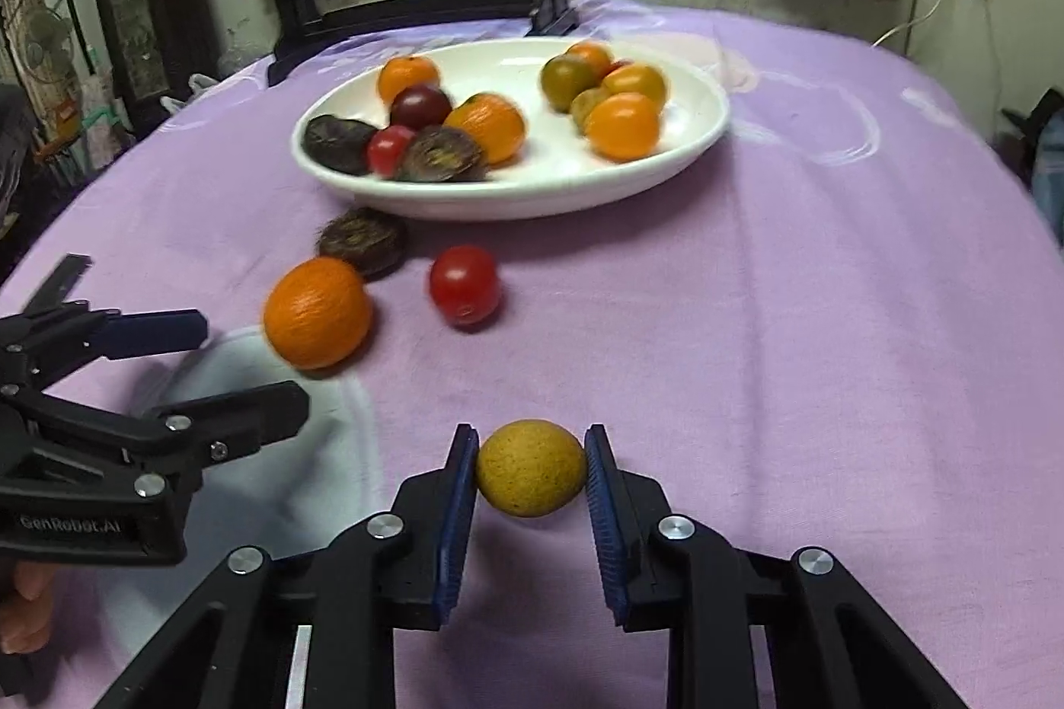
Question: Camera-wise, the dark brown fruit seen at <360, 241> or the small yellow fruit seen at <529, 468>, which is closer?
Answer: Going with the small yellow fruit.

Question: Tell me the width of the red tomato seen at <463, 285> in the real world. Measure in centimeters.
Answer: That'd be about 2.7cm.

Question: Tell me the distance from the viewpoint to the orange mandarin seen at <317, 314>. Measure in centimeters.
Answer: 15.4cm or so.

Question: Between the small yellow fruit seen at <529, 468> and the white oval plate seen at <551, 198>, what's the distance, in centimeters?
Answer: 10.6cm or so.

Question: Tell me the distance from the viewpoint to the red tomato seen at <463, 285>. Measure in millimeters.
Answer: That's 166mm.

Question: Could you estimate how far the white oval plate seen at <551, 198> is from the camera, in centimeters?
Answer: Around 17.4cm.

